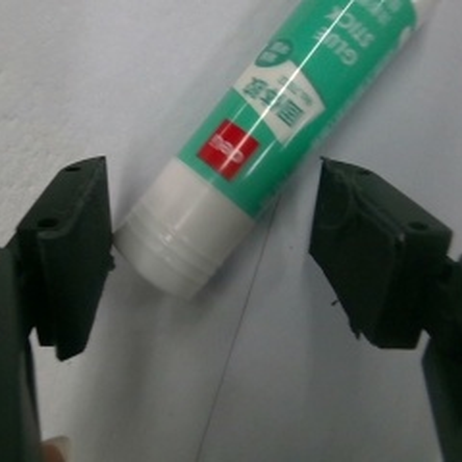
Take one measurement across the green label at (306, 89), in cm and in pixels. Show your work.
Actual size: about 2.3 cm
Edges: (261, 52), (339, 117)
Size in the image = sqrt((339 - 261)^2 + (117 - 52)^2) = 102 px
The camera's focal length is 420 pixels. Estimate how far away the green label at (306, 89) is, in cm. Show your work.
Depth = focal length * actual size / size in the image = 420 * 2.3 / 102 = 9.5 cm
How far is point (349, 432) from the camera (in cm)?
12.1
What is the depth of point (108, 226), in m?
0.099
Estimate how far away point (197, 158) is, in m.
0.095
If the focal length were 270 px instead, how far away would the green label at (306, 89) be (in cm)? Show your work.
Depth = focal length * actual size / size in the image = 270 * 2.3 / 102 = 6.1 cm
